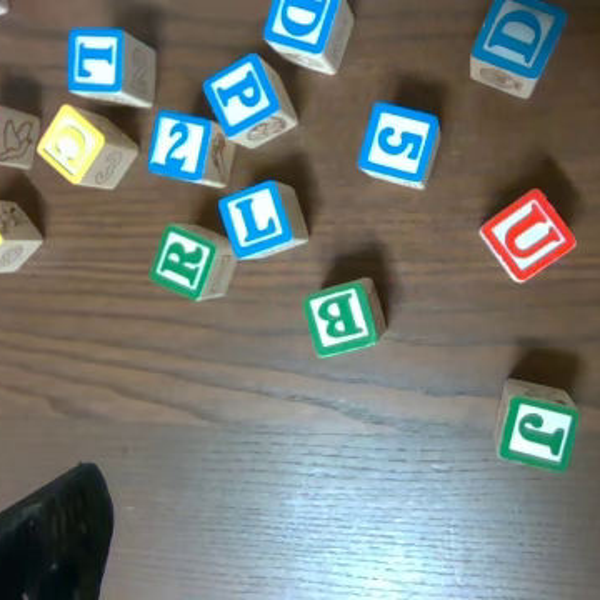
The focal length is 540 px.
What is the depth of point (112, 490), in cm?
31.8
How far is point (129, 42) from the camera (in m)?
0.263
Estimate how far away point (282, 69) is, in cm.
27.6
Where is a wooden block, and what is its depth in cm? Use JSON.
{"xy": [245, 90], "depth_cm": 24.8}
